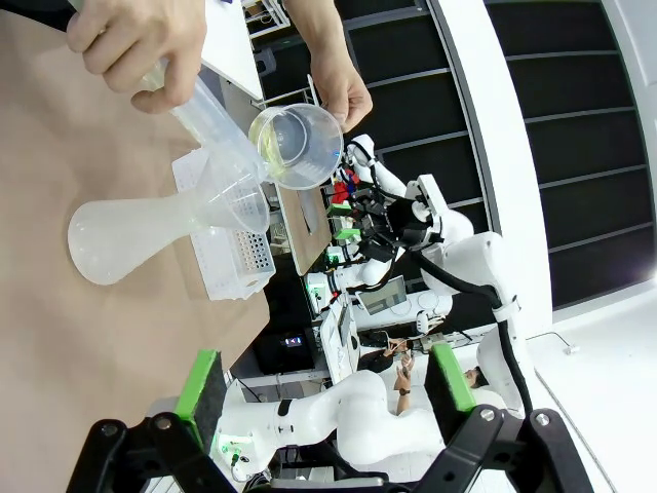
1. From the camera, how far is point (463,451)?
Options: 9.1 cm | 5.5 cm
9.1 cm
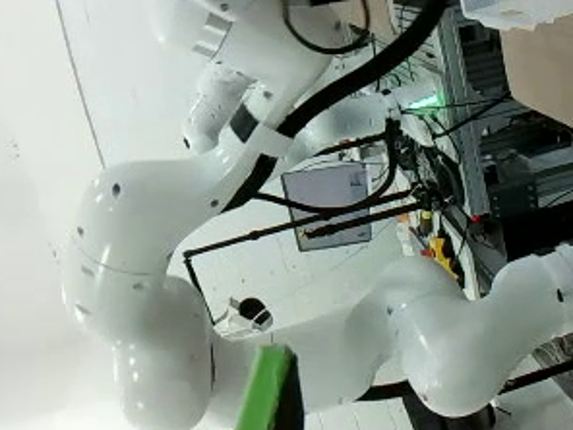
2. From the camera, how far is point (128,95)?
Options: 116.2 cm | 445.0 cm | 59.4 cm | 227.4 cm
445.0 cm
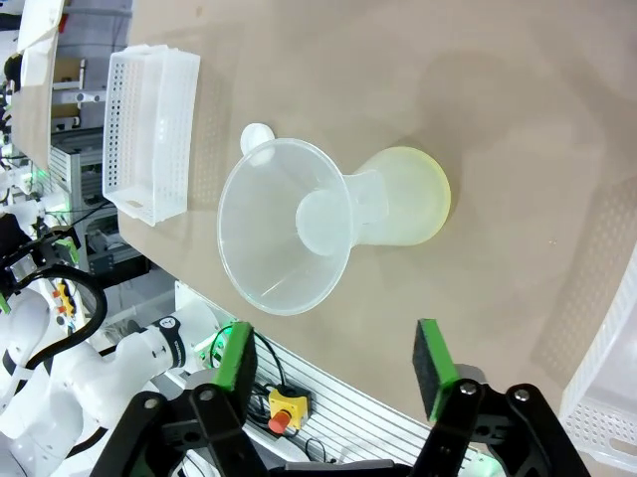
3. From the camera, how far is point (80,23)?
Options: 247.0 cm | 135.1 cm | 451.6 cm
247.0 cm
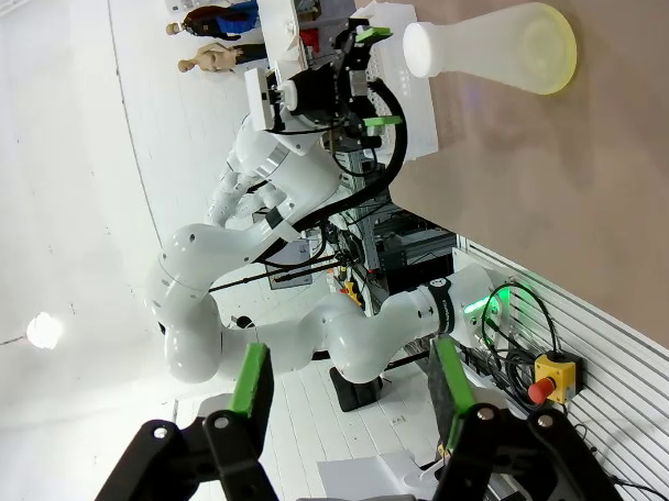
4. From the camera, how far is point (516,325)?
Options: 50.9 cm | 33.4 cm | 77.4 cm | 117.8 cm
77.4 cm
